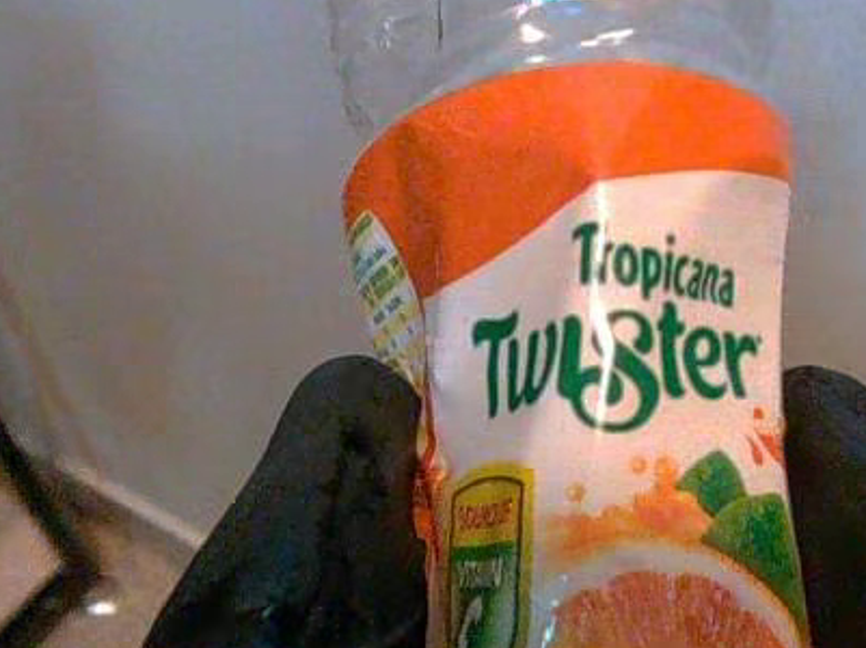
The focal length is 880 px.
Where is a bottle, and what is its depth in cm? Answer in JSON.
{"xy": [566, 195], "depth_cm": 7.7}
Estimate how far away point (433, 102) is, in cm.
8.5
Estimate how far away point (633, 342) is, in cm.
7.4
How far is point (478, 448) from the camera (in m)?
0.077
